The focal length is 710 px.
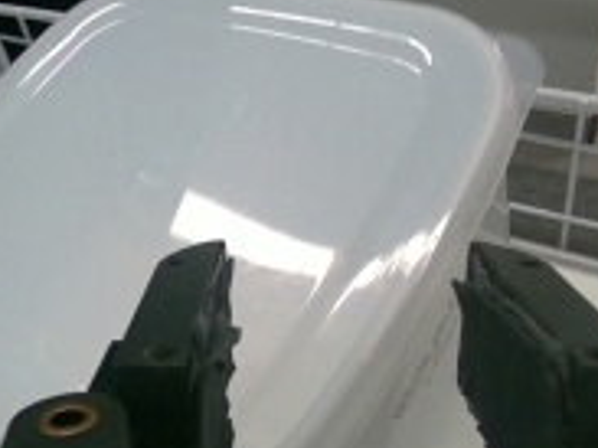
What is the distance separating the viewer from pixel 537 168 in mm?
1668

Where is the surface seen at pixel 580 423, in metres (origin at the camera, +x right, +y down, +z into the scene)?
(0.028, 0.020, 0.070)

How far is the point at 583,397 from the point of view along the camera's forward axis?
0.227ft

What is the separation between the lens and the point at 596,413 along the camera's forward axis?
0.229ft

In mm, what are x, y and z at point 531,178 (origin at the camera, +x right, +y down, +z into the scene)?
(531, -104, 1644)

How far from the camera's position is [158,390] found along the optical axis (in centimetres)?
7.2

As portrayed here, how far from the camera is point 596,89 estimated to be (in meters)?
1.659

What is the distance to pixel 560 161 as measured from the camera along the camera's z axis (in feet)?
5.488

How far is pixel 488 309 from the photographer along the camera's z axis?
86mm

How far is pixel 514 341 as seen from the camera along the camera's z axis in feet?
0.260

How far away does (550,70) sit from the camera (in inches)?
65.99
